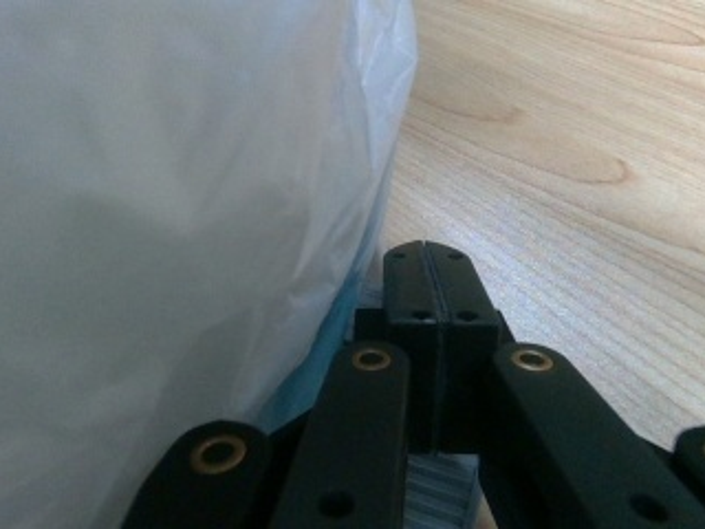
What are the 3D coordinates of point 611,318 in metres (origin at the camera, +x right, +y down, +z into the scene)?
(0.063, 0.013, 0.113)

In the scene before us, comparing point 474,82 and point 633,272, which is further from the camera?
point 474,82

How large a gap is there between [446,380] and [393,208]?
8.1cm

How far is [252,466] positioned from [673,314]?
0.339 feet

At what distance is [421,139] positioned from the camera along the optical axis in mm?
164

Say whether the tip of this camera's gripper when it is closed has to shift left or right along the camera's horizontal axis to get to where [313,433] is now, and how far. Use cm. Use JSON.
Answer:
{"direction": "left", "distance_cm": 1.8}

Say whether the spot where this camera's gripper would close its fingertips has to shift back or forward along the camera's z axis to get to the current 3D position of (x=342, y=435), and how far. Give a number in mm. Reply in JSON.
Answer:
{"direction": "back", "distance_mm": 56}

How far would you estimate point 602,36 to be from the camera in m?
0.169

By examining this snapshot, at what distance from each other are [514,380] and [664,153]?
4.30 inches

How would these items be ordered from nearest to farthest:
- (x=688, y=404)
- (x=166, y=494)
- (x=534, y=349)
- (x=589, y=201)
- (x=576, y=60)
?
(x=166, y=494), (x=534, y=349), (x=688, y=404), (x=589, y=201), (x=576, y=60)

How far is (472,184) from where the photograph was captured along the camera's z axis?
0.148 metres

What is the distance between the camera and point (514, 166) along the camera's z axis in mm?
147

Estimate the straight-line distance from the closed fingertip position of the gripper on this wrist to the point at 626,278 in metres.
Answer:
0.056

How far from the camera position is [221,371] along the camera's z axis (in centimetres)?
10.5

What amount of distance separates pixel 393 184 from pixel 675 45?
10.8 cm

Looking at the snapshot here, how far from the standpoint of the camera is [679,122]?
5.48 inches

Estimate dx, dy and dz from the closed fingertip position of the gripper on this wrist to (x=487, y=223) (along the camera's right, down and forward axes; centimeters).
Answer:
(2.6, -1.8, 2.6)

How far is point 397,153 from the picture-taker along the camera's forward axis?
0.539 feet

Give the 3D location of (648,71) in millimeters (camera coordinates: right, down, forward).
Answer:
(99, -64, 154)

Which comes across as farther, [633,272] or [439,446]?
[633,272]

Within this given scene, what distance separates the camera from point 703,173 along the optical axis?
127 millimetres

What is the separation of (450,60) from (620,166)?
0.081m

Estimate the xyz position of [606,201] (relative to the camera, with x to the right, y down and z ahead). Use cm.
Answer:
(7.2, -1.8, 13.1)

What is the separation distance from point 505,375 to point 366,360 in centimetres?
2.1

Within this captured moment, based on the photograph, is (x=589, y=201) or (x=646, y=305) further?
(x=589, y=201)

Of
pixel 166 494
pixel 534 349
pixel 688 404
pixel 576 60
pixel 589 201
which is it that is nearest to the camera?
pixel 166 494

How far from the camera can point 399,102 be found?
0.587ft
